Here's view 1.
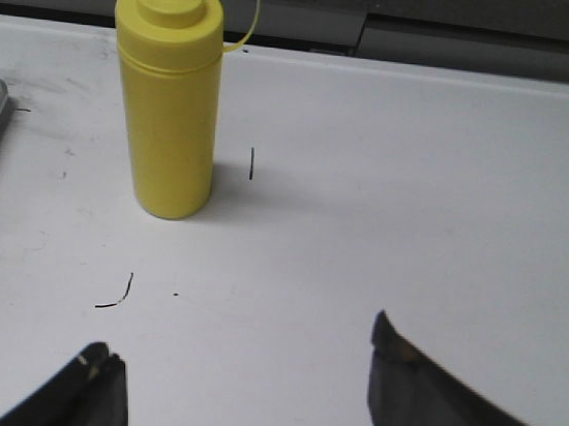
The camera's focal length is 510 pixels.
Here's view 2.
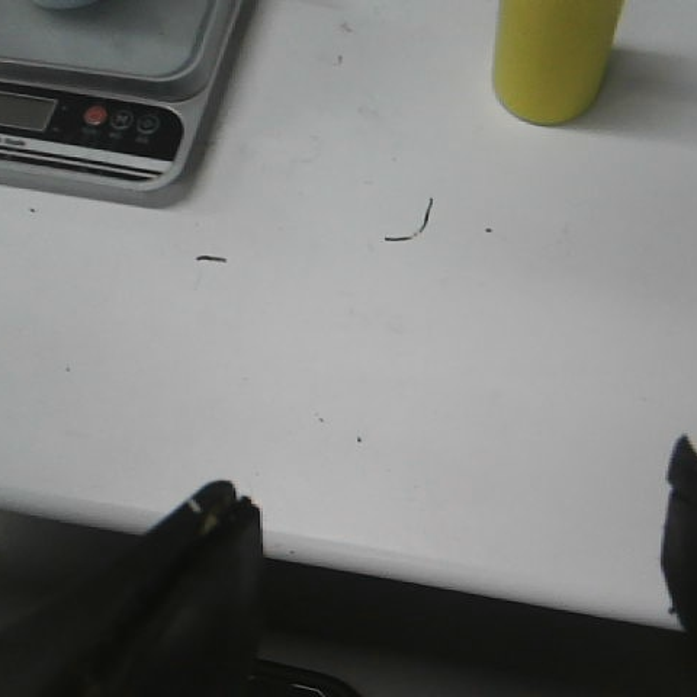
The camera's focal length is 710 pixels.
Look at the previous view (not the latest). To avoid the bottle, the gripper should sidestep right.
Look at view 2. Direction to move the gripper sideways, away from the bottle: left.
